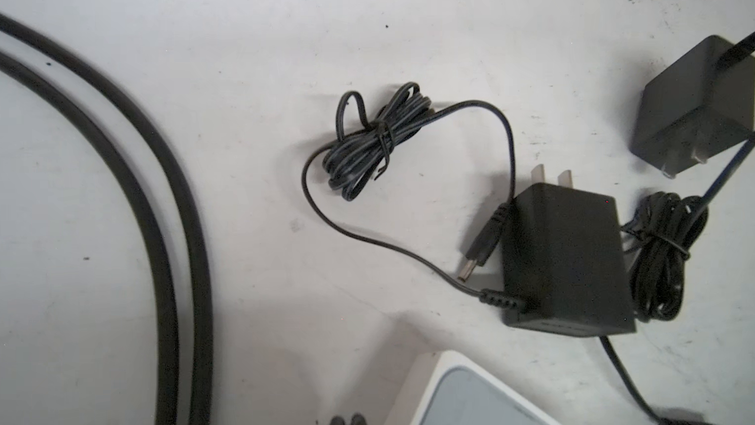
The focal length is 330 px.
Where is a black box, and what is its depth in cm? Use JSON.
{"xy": [698, 102], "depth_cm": 14.5}
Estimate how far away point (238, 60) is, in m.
0.149
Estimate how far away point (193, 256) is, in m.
0.116
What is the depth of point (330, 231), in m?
0.132
